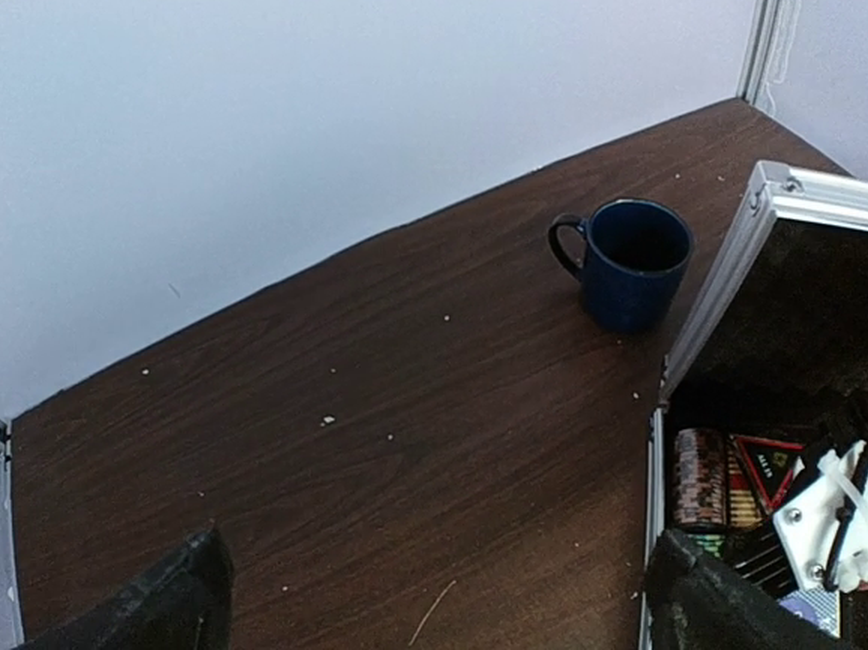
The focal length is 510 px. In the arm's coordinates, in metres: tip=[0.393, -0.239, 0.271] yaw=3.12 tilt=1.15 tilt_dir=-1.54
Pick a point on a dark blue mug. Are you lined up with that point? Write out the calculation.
Dark blue mug: pixel (635, 281)
Where the gripper would land if it went straight down: (479, 639)
Error right in the picture ≈ 0.131 m
Error up in the picture ≈ 0.233 m
Picture right, in the arm's axes = (cos(yaw), sin(yaw)) = (cos(3.12), sin(3.12)) = (-1.000, 0.022)
Picture up, in the arm's axes = (-sin(yaw), cos(yaw)) = (-0.022, -1.000)
Move = error right × picture right + error up × picture up = 0.131 × (-1.000, 0.022) + 0.233 × (-0.022, -1.000) = (-0.136, -0.230) m
Target = tip + move = (0.393, -0.239) + (-0.136, -0.230) = (0.257, -0.469) m
Distance to move = √((-0.136)² + (-0.230)²) = 0.267 m
Lined up (within 0.02 m)? 0.267 ≥ 0.02, so no
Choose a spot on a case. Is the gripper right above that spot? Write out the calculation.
Case: pixel (772, 349)
Where the gripper would land if it went straight down: (479, 639)
Error right in the picture ≈ 0.196 m
Error up in the picture ≈ 0.137 m
Picture right, in the arm's axes = (cos(yaw), sin(yaw)) = (cos(3.12), sin(3.12)) = (-1.000, 0.022)
Picture up, in the arm's axes = (-sin(yaw), cos(yaw)) = (-0.022, -1.000)
Move = error right × picture right + error up × picture up = 0.196 × (-1.000, 0.022) + 0.137 × (-0.022, -1.000) = (-0.199, -0.133) m
Target = tip + move = (0.393, -0.239) + (-0.199, -0.133) = (0.194, -0.372) m
Distance to move = √((-0.199)² + (-0.133)²) = 0.239 m
Lined up (within 0.02 m)? 0.239 ≥ 0.02, so no
